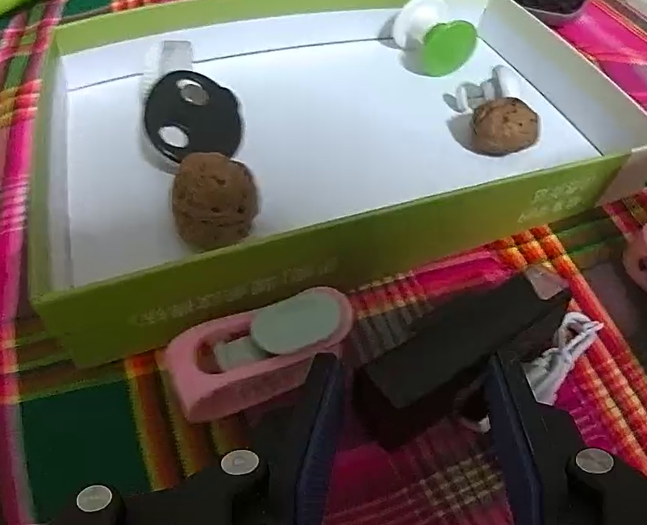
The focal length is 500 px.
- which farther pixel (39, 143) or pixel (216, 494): pixel (39, 143)
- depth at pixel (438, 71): 23.2 centimeters
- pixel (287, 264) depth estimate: 13.0 centimeters
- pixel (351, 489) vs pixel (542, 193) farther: pixel (542, 193)
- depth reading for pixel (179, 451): 12.2 centimeters
